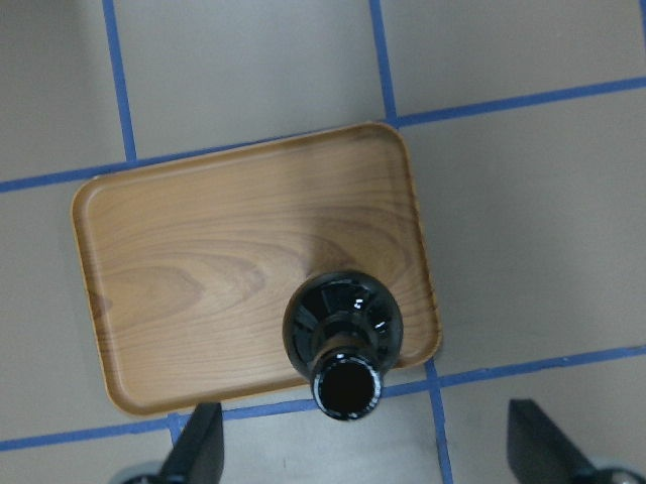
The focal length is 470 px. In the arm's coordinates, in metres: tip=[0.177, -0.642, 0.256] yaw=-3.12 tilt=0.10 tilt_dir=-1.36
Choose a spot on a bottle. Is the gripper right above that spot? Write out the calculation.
Bottle: pixel (341, 323)
Spot straight below the gripper: (355, 367)
Offset right in the picture ~ -0.005 m
Offset up in the picture ~ 0.010 m
Picture right, in the arm's axes = (cos(yaw), sin(yaw)) = (cos(-3.12), sin(-3.12)) = (-1.000, -0.022)
Picture up, in the arm's axes = (-sin(yaw), cos(yaw)) = (0.022, -1.000)
Move = offset right * picture right + offset up * picture up = -0.005 * (-1.000, -0.022) + 0.010 * (0.022, -1.000) = (0.005, -0.010) m
New position = tip + move = (0.177, -0.642) + (0.005, -0.010) = (0.182, -0.652) m
Length of the move = sqrt(0.005**2 + (-0.010)**2) = 0.011 m
Lined up (within 0.02 m)? 0.011 < 0.02, so yes
